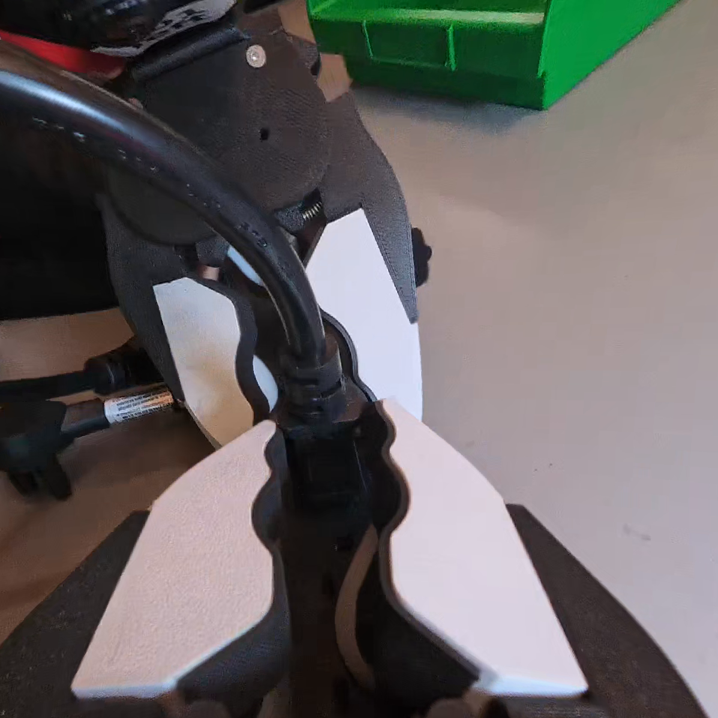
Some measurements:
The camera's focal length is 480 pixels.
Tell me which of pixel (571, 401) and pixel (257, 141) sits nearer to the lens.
pixel (257, 141)
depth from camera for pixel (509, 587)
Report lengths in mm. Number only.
71
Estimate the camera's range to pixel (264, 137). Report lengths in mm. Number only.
161
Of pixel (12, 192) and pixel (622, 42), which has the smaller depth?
pixel (12, 192)
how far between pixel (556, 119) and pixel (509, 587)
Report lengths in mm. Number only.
324
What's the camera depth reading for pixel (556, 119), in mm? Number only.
328
